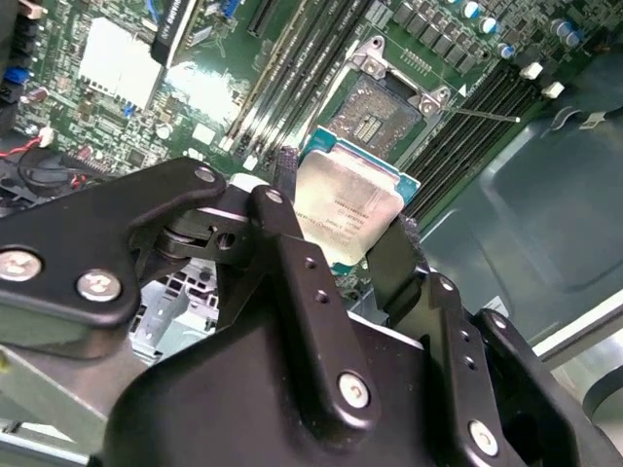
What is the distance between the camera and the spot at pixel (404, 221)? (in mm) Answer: approximately 148 mm
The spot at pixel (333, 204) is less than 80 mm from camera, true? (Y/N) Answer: N
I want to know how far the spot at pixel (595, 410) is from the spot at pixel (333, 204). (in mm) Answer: approximately 309 mm
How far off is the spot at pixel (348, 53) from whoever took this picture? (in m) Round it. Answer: approximately 0.24 m
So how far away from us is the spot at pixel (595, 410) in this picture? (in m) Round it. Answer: approximately 0.30 m
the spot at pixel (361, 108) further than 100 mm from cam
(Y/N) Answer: Y
